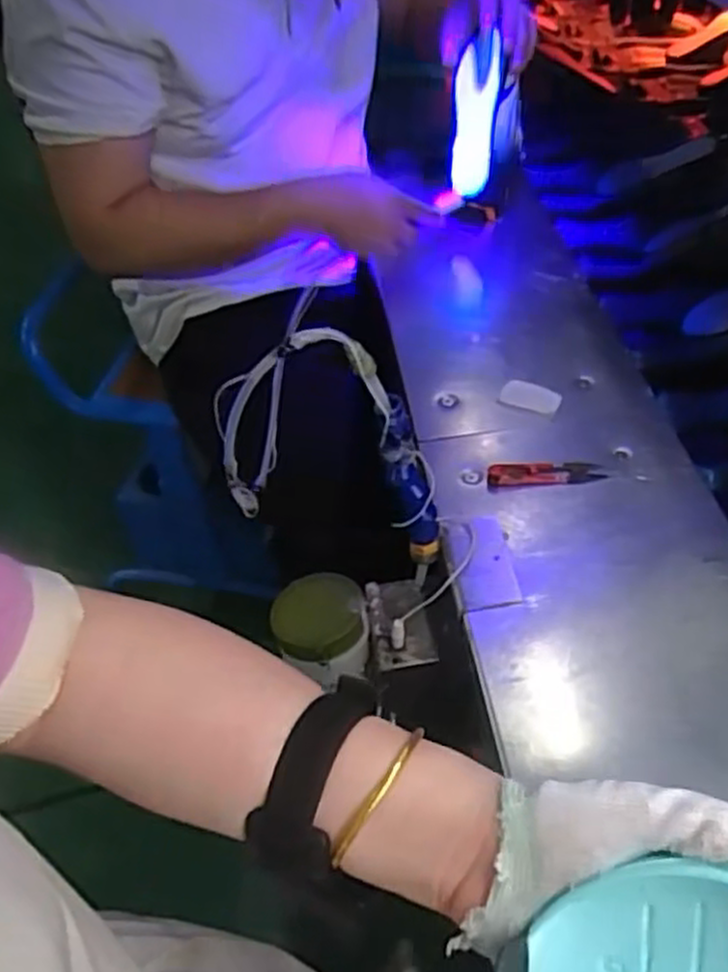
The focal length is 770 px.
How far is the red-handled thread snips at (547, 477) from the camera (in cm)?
66.4
